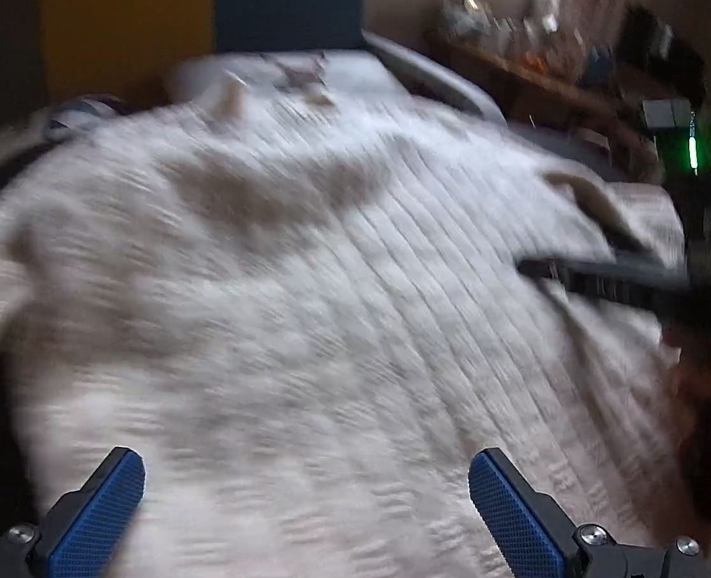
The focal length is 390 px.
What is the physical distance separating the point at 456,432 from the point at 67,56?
34.89 inches

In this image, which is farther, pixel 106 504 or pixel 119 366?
pixel 119 366

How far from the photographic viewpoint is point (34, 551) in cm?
4.5

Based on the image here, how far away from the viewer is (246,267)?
192 mm

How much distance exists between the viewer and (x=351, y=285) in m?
0.20

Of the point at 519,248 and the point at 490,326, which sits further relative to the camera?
the point at 519,248

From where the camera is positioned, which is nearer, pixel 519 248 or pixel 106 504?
pixel 106 504

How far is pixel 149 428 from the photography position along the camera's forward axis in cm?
12.3

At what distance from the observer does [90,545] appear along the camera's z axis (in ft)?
0.20

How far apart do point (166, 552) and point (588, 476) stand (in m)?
0.18

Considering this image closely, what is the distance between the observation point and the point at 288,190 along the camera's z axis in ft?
0.73

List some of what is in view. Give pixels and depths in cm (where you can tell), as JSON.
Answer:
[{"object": "cluttered wooden shelf", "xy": [530, 46], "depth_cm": 95.3}, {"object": "cream cable-knit sweater", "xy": [306, 333]}]

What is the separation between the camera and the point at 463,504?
13.4cm

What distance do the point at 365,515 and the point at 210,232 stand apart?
0.15m

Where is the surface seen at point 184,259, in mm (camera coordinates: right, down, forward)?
(-82, -15, 178)

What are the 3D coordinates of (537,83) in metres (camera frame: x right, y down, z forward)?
(0.496, -0.551, 0.864)

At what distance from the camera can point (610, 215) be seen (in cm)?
33.9

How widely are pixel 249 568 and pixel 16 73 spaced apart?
3.008ft
